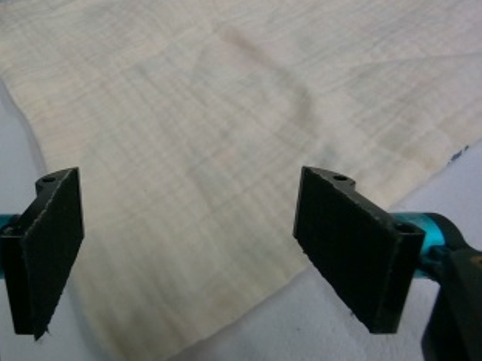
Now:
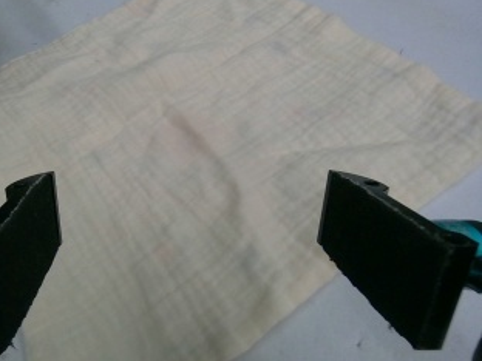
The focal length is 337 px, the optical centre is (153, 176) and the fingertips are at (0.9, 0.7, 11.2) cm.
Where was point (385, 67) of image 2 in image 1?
out of view
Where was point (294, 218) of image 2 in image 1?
[373, 123]
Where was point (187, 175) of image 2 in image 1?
[246, 84]
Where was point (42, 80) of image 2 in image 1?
[76, 3]
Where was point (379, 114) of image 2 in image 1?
[460, 28]
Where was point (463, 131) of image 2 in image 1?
out of view
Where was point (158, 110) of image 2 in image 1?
[207, 27]
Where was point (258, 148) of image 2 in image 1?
[324, 60]
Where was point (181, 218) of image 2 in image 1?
[242, 123]
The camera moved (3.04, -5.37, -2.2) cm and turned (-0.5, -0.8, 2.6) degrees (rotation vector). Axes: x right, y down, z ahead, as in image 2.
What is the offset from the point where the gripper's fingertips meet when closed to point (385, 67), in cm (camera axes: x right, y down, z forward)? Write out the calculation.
In image 1: out of view, so can't triangulate
Estimated depth ≈ 22.4 cm
Right of the camera ≈ 15.6 cm
Down from the camera ≈ -7.4 cm
From the fingertips = (right, down, depth) - fingertips = (15.6, -7.4, 22.4) - (0.9, 0.7, 11.2) = (14.7, -8.1, 11.2) cm
Between the fingers? no
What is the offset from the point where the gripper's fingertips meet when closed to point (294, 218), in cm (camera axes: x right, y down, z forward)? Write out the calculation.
In image 1: (373, 123)
Lens distortion: small
With the camera's turn undone = (373, 123) rotated by (0.5, 0.8, -2.6) degrees = (377, 109)
Shift in y = 109 - 218 = -109 px
Pixels from centre = 109 - 176 = -67 px
Depth = (focal length × move down - pixels from centre × move ahead) / shift = (337 × (-5.37) - (-67) × (-2.2)) / (-109) = (-1809.69 - 147.4) / (-109) = -1957.09 / (-109) = 18.0 cm
Right of the camera = (x - centre x) × depth / focal length = (294 - 153) × 18.0 / 337 = 7.5 cm
Down from the camera = (y - centre y) × depth / focal length = (218 - 176) × 18.0 / 337 = 2.2 cm
From the fingertips = (right, down, depth) - fingertips = (7.5, 2.2, 18.0) - (0.9, 0.7, 11.2) = (6.6, 1.5, 6.8) cm
Between the fingers? no
